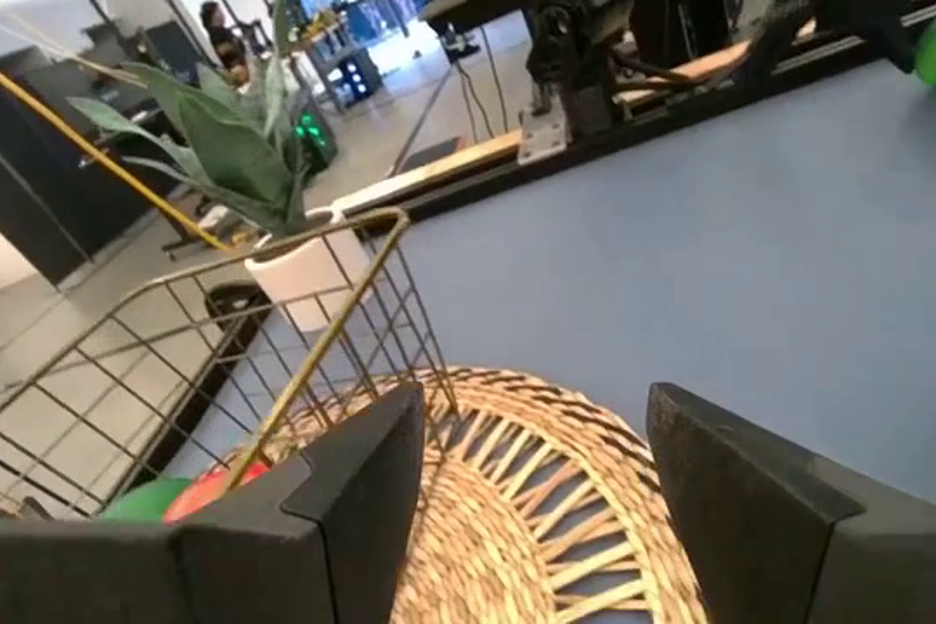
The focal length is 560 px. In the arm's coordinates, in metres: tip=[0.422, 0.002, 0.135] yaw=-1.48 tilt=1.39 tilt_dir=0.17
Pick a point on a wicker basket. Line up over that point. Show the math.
Wicker basket: at (531, 503)
Going straight down, the gripper lands: below the picture
Gap right in the picture ≈ -0.042 m
Gap up in the picture ≈ 0.091 m
Picture right, in the arm's axes = (cos(yaw), sin(yaw)) = (cos(-1.48), sin(-1.48)) = (0.091, -0.996)
Picture up, in the arm's axes = (-sin(yaw), cos(yaw)) = (0.996, 0.091)
Move = gap right × picture right + gap up × picture up = -0.042 × (0.091, -0.996) + 0.091 × (0.996, 0.091) = (0.087, 0.050) m
Target = tip + move = (0.422, 0.002) + (0.087, 0.050) = (0.509, 0.052) m
Distance to move = √(0.087² + 0.050²) = 0.100 m
Already lined up (within 0.02 m)? 0.100 ≥ 0.02, so no
